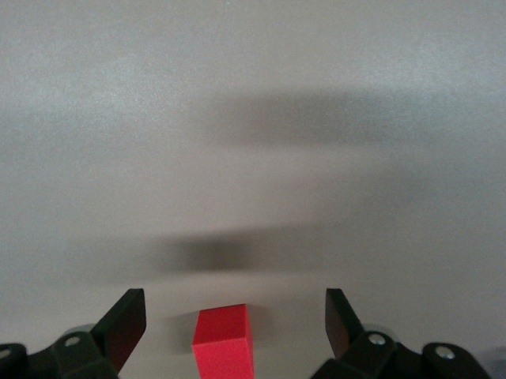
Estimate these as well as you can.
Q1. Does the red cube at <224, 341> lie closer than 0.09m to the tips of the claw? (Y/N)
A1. Y.

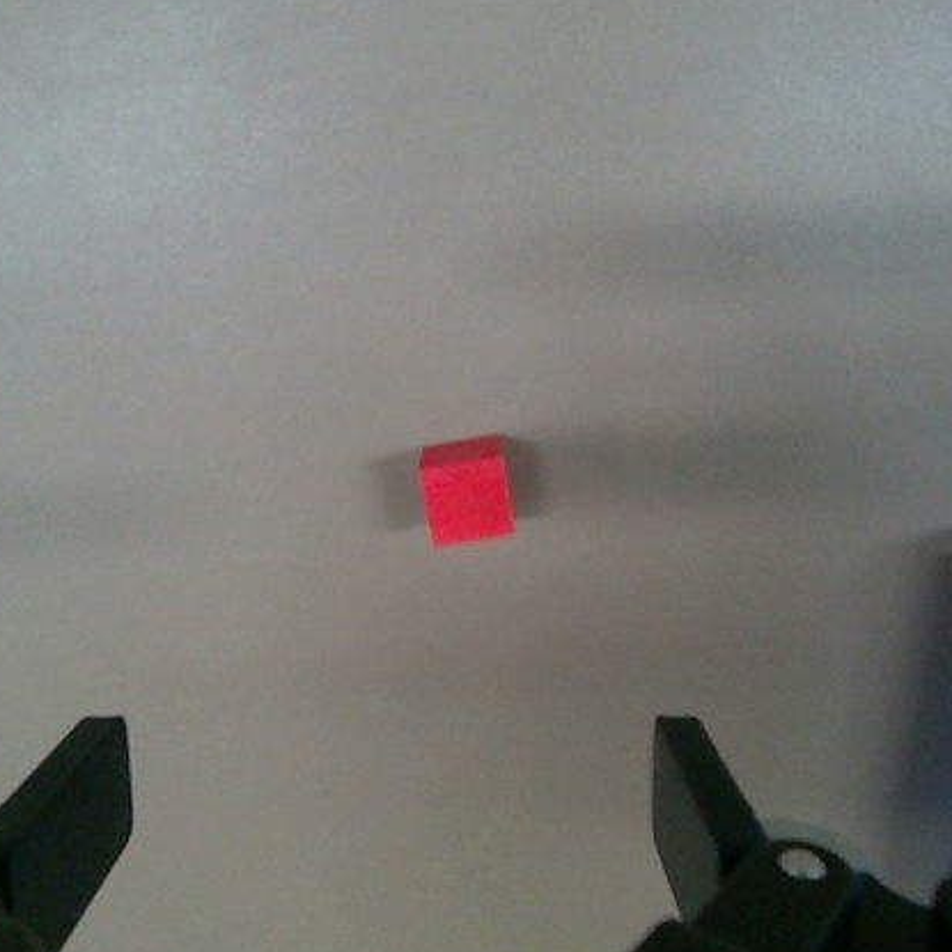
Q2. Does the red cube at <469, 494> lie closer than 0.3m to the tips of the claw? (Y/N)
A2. Y.

